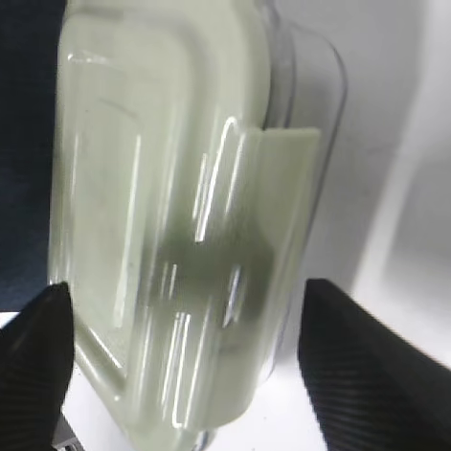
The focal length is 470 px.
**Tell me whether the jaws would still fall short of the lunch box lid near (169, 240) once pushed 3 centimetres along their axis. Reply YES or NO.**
NO.

